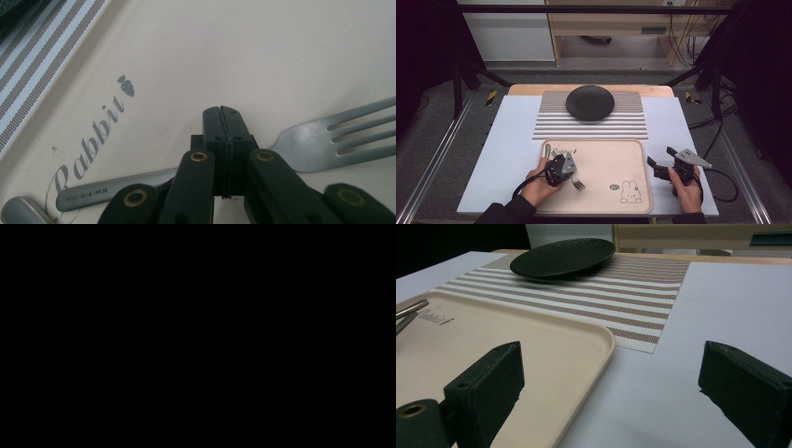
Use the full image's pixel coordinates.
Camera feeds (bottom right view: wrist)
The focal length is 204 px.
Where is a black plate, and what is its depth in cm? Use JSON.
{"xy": [562, 255], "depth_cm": 43.2}
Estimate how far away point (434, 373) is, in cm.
20.6
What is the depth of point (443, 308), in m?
0.32
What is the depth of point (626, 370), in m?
0.18
